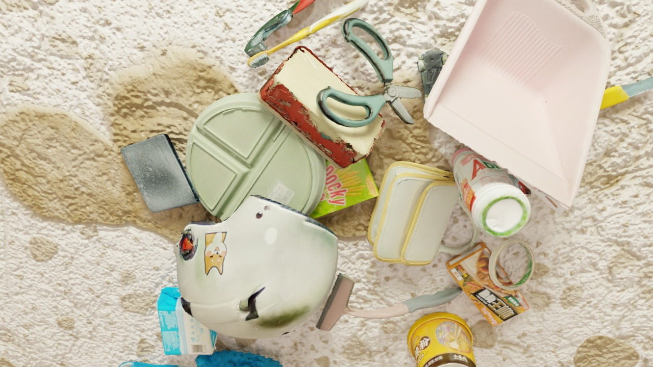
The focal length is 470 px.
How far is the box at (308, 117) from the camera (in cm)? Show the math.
Edges: (276, 68), (370, 151)
Actual span ≈ 17.5 cm
Span in pixels = √((370 − 276)² + (151 − 68)²) = 125 px
Distance = focal length × actual span ÷ span in pixels = 470 × 17.5 ÷ 125 = 65.8 cm
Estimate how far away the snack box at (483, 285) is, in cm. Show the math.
Edges: (463, 253), (511, 318)
Actual span ≈ 14.0 cm
Span in pixels = √((511 − 463)² + (318 − 253)²) = 81 px
Distance = focal length × actual span ÷ span in pixels = 470 × 14.0 ÷ 81 = 81.2 cm
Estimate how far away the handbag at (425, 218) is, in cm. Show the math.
Edges: (367, 231), (478, 231)
Actual span ≈ 17.7 cm
Span in pixels = 478 − 367 = 111 px
Distance = focal length × actual span ÷ span in pixels = 470 × 17.7 ÷ 111 = 74.9 cm
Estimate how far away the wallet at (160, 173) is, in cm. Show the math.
Edges: (142, 140), (175, 207)
Actual span ≈ 11.8 cm
Span in pixels = √((175 − 142)² + (207 − 140)²) = 75 px
Distance = focal length × actual span ÷ span in pixels = 470 × 11.8 ÷ 75 = 73.9 cm
